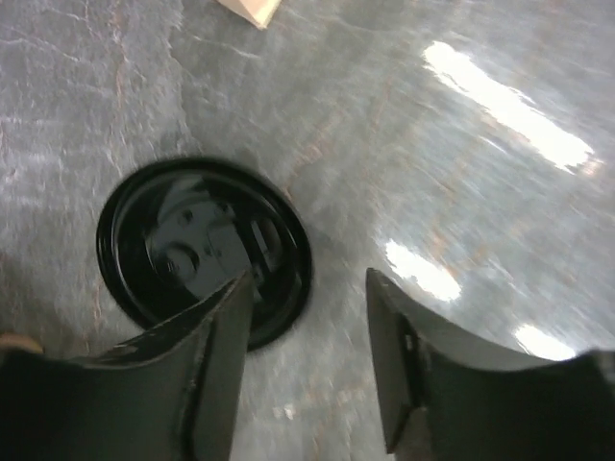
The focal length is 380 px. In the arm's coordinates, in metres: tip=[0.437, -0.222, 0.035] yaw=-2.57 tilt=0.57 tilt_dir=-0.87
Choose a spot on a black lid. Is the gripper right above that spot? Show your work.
Black lid: pixel (188, 223)
Going straight down, the gripper lands at: (311, 264)
Offset right in the image ~ -0.052 m
Offset up in the image ~ 0.019 m
Image right, in the arm's axes = (cos(yaw), sin(yaw)) = (cos(-2.57), sin(-2.57)) = (-0.841, -0.541)
Image up, in the arm's axes = (-sin(yaw), cos(yaw)) = (0.541, -0.841)
Move = offset right * image right + offset up * image up = -0.052 * (-0.841, -0.541) + 0.019 * (0.541, -0.841) = (0.054, 0.012) m
Goal = tip + move = (0.437, -0.222) + (0.054, 0.012) = (0.491, -0.210) m
Length of the move = sqrt(0.054**2 + 0.012**2) = 0.055 m
Lined up (within 0.02 m)? 0.055 >= 0.02, so no
